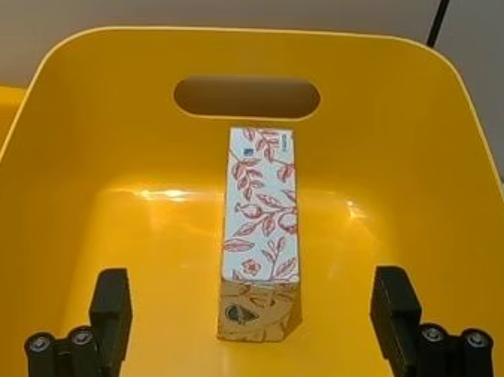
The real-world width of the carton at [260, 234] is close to 0.036 metres.
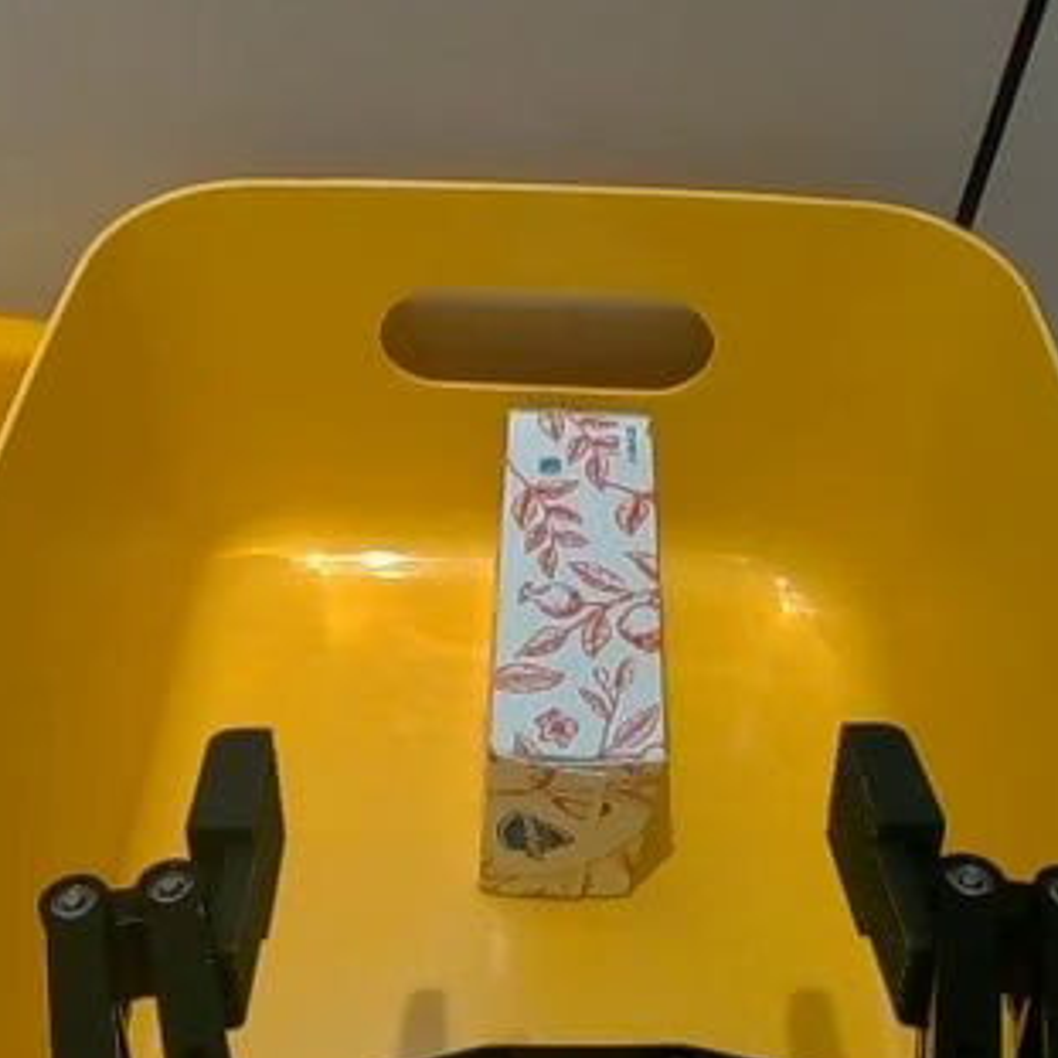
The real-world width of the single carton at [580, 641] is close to 0.036 metres.
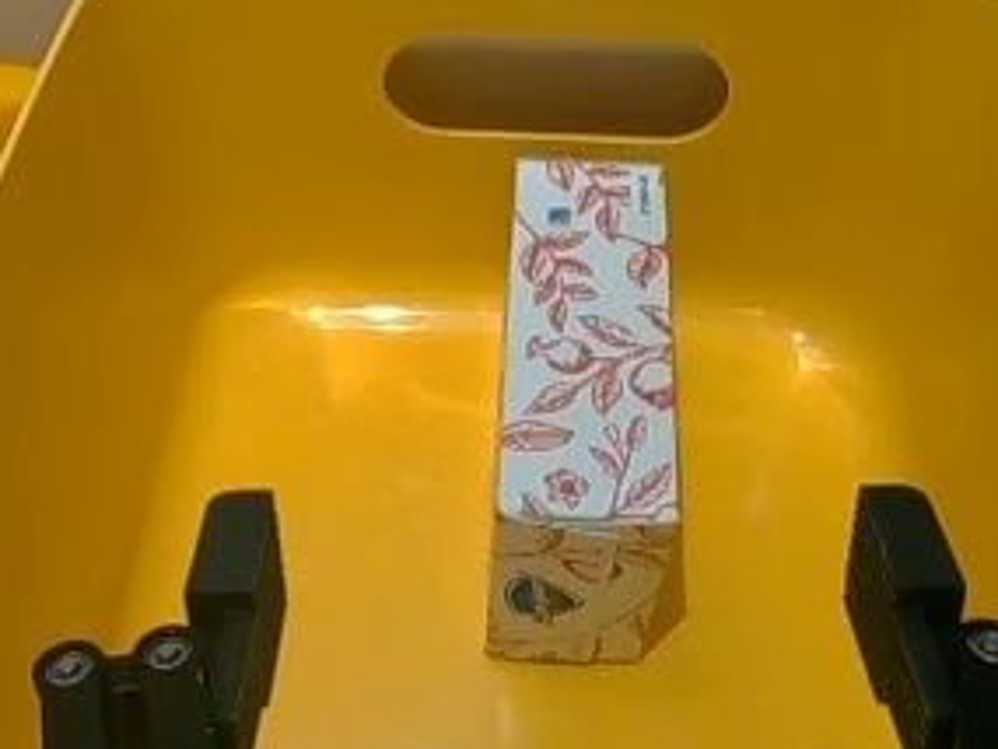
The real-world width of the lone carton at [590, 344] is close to 0.036 metres.
